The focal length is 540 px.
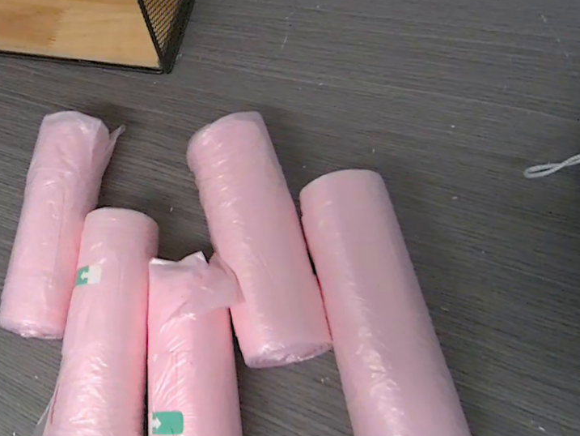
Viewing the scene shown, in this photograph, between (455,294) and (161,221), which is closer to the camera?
(455,294)

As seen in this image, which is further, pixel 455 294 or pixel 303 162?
pixel 303 162

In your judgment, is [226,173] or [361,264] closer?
[361,264]

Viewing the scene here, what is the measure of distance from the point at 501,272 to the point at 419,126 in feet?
0.315

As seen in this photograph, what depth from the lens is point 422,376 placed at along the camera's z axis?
0.943ft

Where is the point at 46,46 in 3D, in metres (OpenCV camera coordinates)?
(-0.203, -0.133, 0.412)

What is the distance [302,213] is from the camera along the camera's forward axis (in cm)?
36.4

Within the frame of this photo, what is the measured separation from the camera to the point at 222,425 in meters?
0.286

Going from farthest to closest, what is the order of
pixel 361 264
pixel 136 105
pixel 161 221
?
pixel 136 105
pixel 161 221
pixel 361 264

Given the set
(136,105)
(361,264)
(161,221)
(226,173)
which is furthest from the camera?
(136,105)

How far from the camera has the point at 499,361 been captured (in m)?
0.333

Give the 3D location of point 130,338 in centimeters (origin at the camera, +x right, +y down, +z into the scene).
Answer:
(-9.1, 6.3, 30.0)

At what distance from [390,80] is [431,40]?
0.041 meters

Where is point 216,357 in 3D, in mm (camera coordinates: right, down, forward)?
(-42, 68, 295)

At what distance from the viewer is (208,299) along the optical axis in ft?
0.976

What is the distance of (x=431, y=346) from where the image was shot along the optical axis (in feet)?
0.972

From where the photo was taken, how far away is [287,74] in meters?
0.406

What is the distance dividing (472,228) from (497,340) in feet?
0.196

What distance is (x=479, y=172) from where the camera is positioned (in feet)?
1.222

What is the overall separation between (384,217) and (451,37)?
6.22 inches

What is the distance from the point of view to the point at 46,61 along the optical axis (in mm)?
425

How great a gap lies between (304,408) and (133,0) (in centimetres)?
31.2

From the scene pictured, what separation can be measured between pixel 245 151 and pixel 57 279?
0.451 feet
